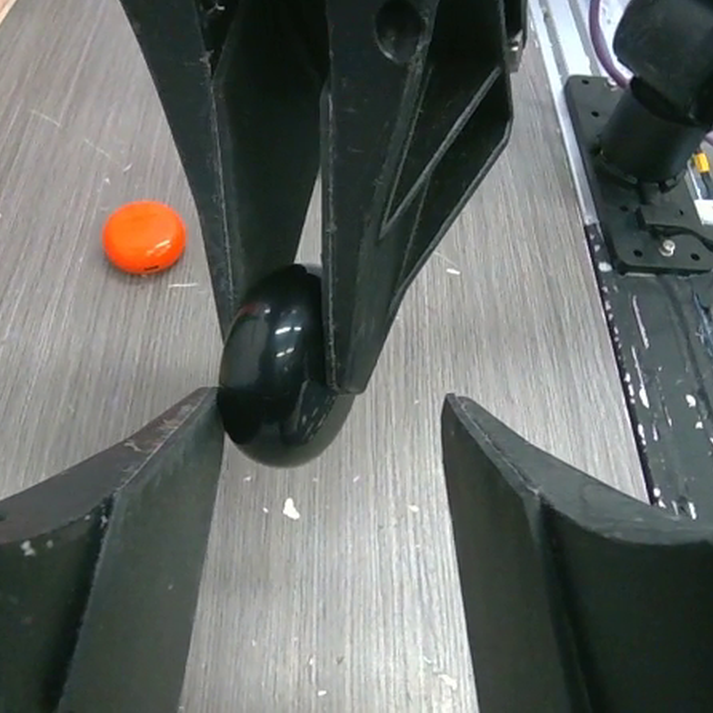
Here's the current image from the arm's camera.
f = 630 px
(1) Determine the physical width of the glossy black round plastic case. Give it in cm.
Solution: 2.3 centimetres
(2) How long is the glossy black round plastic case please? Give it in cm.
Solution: 4.1 centimetres
